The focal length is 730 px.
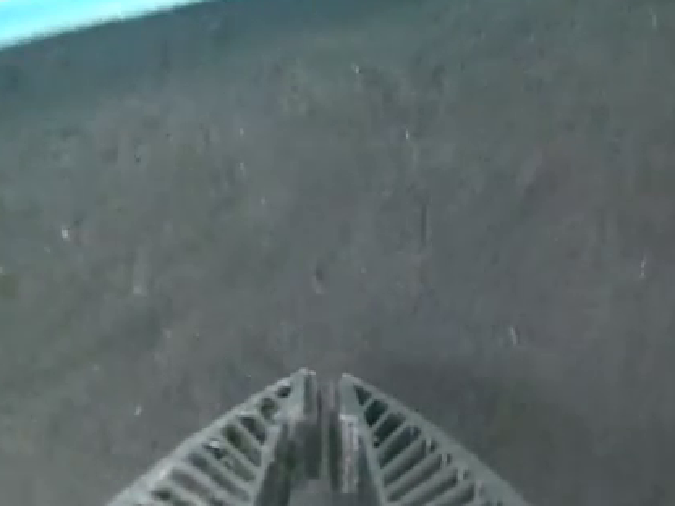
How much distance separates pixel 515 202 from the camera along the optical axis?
0.149 meters

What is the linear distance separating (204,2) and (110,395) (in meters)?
0.083

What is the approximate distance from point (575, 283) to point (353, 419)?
59 millimetres

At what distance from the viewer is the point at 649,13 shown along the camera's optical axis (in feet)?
0.516

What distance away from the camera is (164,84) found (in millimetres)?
154

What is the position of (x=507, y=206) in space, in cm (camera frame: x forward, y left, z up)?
(14.9, -3.5, 1.0)

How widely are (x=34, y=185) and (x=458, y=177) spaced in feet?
0.279

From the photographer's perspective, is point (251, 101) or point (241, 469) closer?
point (241, 469)

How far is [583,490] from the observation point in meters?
0.139

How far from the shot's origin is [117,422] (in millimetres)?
141

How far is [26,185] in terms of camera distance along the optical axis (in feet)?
0.493

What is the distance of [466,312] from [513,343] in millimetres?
11

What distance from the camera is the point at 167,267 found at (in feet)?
0.481

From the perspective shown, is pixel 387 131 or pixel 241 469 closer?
pixel 241 469

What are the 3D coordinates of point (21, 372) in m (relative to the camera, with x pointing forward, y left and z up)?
(0.143, 0.060, -0.023)

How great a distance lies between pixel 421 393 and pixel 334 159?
51 mm

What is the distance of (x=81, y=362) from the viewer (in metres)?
0.143

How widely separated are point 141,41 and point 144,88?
0.010 meters

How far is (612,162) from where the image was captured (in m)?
0.151

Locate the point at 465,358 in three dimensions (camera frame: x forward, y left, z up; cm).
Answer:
(14.3, -2.5, -2.1)

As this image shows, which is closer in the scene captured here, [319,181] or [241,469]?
[241,469]
